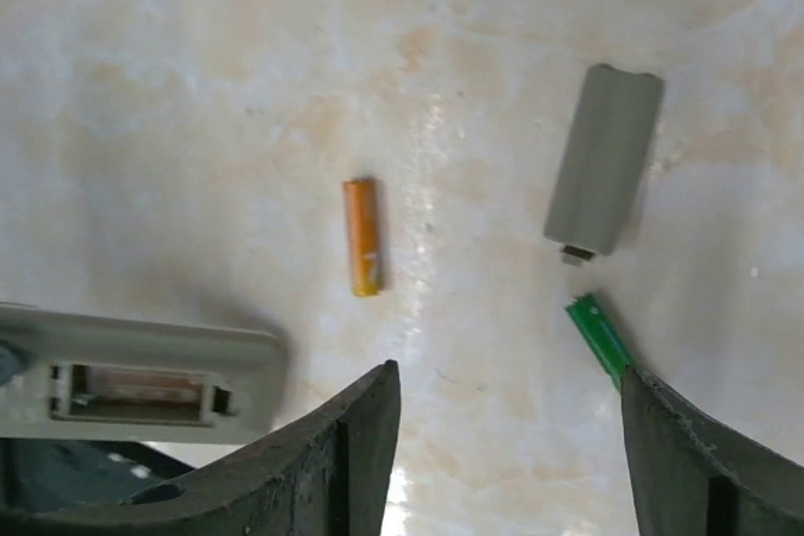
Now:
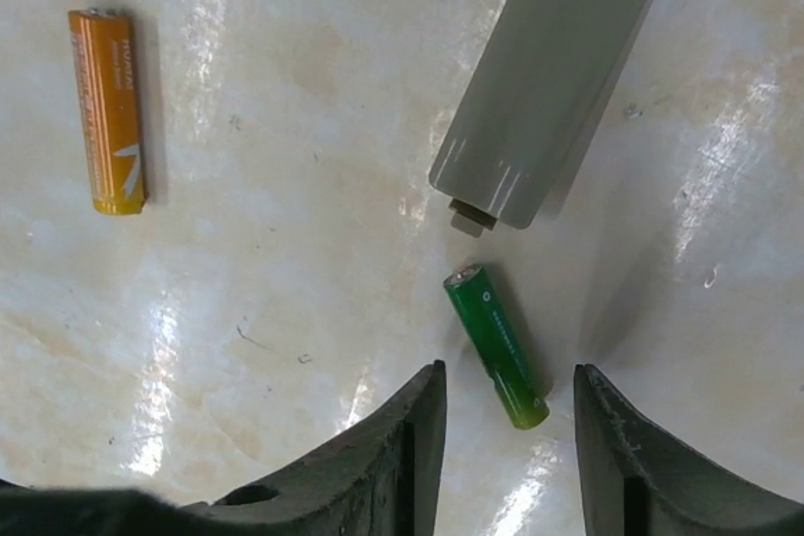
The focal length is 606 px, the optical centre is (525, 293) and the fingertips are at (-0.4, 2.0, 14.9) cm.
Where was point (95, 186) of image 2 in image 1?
[353, 280]
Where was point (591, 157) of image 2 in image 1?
[650, 201]
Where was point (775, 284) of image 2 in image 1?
out of view
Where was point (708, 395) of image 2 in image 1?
[784, 371]
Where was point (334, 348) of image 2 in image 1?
[500, 375]
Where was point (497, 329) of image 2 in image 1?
[606, 335]
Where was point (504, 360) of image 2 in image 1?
[614, 358]
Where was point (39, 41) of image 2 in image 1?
[327, 204]
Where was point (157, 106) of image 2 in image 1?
[386, 228]
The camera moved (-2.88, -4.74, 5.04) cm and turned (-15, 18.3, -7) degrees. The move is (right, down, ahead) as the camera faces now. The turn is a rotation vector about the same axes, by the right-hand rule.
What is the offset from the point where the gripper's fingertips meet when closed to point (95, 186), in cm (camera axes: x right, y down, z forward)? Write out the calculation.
Same point in image 1: (353, 280)
Lens distortion: small
Without the rotation = (353, 280) rotated by (15, -18.3, 7) degrees = (112, 59)
Disparity in y = 59 - 186 = -127 px
Pixels from centre = 59 - 293 = -234 px
Depth = (focal length * move down - pixels from centre * move ahead) / disparity = (606 * (-4.74) - (-234) * 5.04) / (-127) = (-2872.44 - (-1179.36)) / (-127) = -1693.08 / (-127) = 13.3 cm
Right of the camera ≈ -9.6 cm
Down from the camera ≈ -2.4 cm
Offset = (right, down, depth) - fingertips = (-9.6, -2.4, 13.3) - (-0.4, 2.0, 14.9) = (-9.2, -4.4, -1.6) cm
Is that point where the fingertips would close? no
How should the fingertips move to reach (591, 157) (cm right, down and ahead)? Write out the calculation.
Same point in image 1: (650, 201)
Lens distortion: small
Without the rotation = (650, 201) rotated by (15, -18.3, 7) degrees = (477, 35)
Disparity in y = 35 - 157 = -122 px
Pixels from centre = 35 - 293 = -258 px
Depth = (focal length * move down - pixels from centre * move ahead) / disparity = (606 * (-4.74) - (-258) * 5.04) / (-122) = (-2872.44 - (-1300.32)) / (-122) = -1572.12 / (-122) = 12.9 cm
Right of the camera = (x - centre x) * depth / focal length = (591 - 525) * 12.9 / 606 = 1.4 cm
Down from the camera = (y - centre y) * depth / focal length = (157 - 293) * 12.9 / 606 = -2.9 cm
Offset = (right, down, depth) - fingertips = (1.4, -2.9, 12.9) - (-0.4, 2.0, 14.9) = (1.8, -4.9, -2.0) cm
Is that point where the fingertips would close? no
